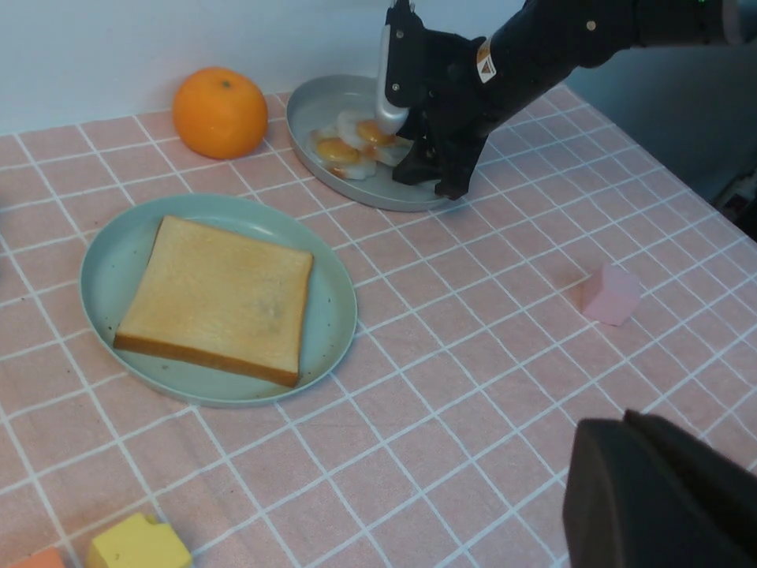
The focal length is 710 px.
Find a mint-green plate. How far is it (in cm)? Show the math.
Pixel: (113, 265)
Edges: (81, 300), (356, 300)
Apparent span = 356 - 81 = 275 px
Real span ≈ 20.2 cm
Depth = focal length · real span / apparent span = 710 · 20.2 / 275 = 52.2 cm
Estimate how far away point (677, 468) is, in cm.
10.0
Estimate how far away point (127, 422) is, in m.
0.451
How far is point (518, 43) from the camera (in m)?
0.495
